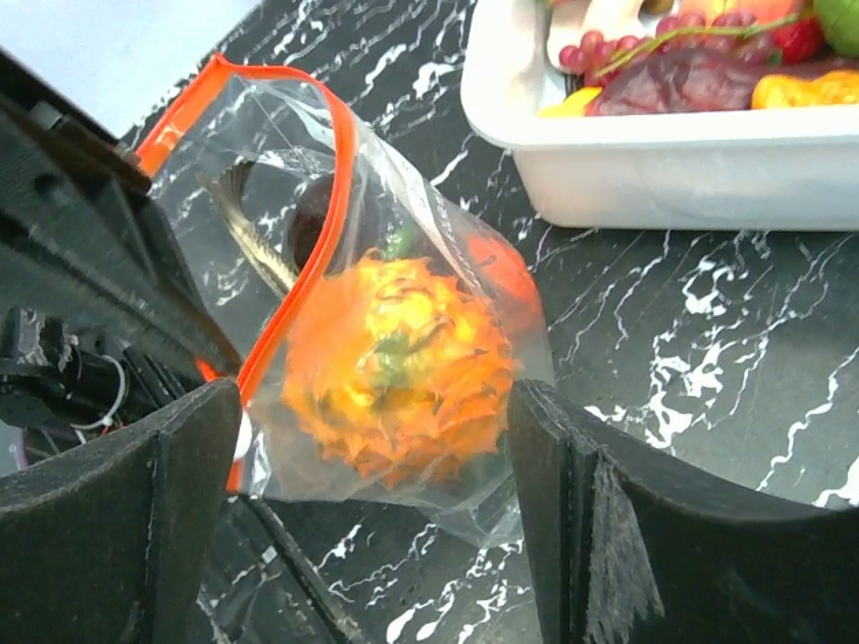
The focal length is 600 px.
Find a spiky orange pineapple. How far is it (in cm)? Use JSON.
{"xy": [397, 377], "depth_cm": 23.1}
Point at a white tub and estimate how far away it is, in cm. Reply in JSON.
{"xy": [850, 167], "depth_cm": 30.2}
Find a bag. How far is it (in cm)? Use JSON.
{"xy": [397, 339], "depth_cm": 23.0}
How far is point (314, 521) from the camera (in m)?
0.429
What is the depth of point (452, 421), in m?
0.248
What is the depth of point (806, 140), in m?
0.275
